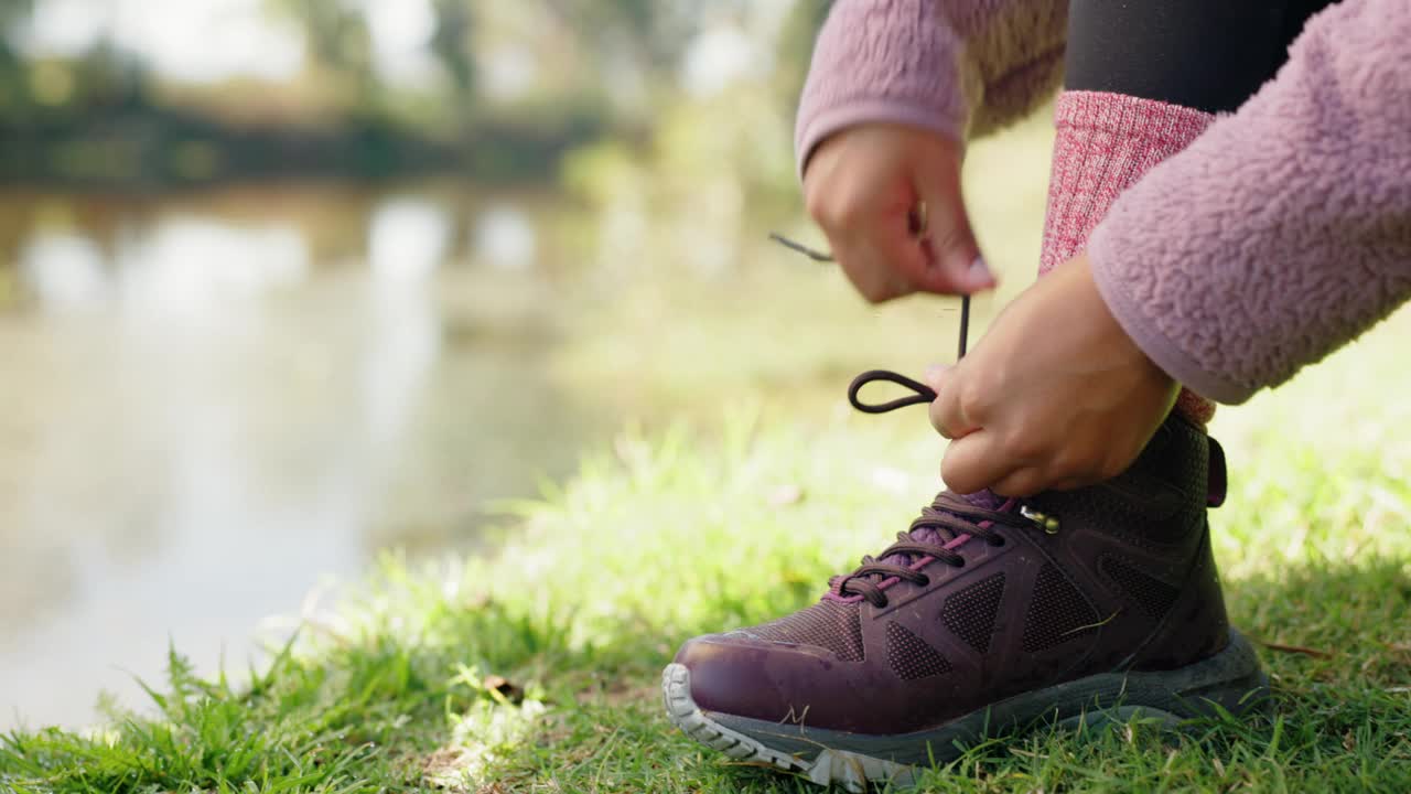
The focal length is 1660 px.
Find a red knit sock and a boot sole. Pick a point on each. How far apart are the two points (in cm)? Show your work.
Red knit sock: at (1109, 170), depth ~ 74.1 cm
Boot sole: at (976, 727), depth ~ 75.3 cm
Difference across the image ~ 25.8 cm
Depth difference = 75.3 - 74.1 = 1.2 cm
Total distance = sqrt(difference across the image**2 + depth difference**2) = sqrt(25.8**2 + 1.2**2) = 25.8 cm
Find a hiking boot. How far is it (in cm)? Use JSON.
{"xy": [988, 628], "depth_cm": 74.9}
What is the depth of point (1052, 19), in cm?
85.3
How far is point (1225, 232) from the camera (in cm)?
62.0
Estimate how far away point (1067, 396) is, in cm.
63.9
